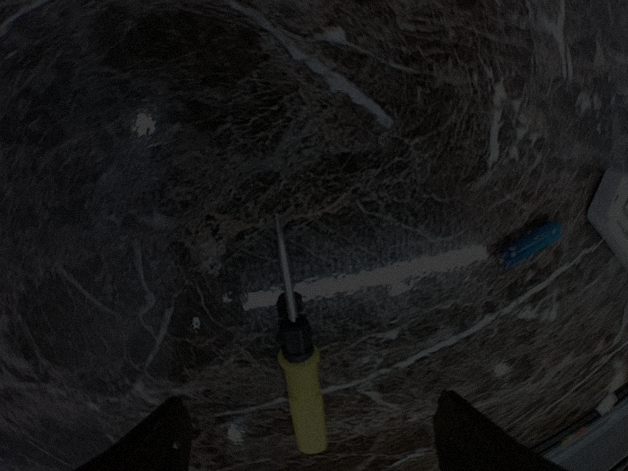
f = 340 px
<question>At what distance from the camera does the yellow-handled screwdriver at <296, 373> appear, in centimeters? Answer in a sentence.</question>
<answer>The yellow-handled screwdriver at <296, 373> has a depth from the camera of 14.0 centimetres.</answer>
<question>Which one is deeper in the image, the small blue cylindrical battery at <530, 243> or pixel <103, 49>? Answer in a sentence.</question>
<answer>Of pixel <103, 49> and the small blue cylindrical battery at <530, 243>, the more distant from the viewpoint is the small blue cylindrical battery at <530, 243>.</answer>
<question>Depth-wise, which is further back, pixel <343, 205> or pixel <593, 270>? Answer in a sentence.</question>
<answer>Of pixel <343, 205> and pixel <593, 270>, the one farther from the camera is pixel <593, 270>.</answer>
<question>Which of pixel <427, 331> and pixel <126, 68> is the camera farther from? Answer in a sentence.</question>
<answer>Between pixel <427, 331> and pixel <126, 68>, the one lying at greater depth is pixel <427, 331>.</answer>
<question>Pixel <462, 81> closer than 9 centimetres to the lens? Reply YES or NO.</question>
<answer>NO</answer>
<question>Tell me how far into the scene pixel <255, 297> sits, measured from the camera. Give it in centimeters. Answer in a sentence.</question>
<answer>In camera coordinates, pixel <255, 297> has a depth of 14.4 centimetres.</answer>
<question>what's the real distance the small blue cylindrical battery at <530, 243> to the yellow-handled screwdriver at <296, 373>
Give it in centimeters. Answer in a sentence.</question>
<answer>From the small blue cylindrical battery at <530, 243> to the yellow-handled screwdriver at <296, 373> it is 13.2 centimetres.</answer>
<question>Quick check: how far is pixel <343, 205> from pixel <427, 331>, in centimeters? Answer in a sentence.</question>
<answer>The real-world distance between pixel <343, 205> and pixel <427, 331> is approximately 8.5 centimetres.</answer>
